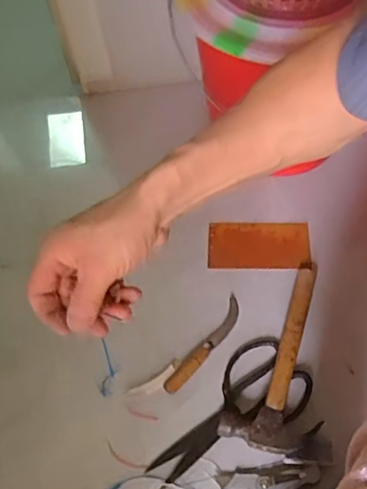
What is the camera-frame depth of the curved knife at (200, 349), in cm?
81.1
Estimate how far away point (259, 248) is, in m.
0.920
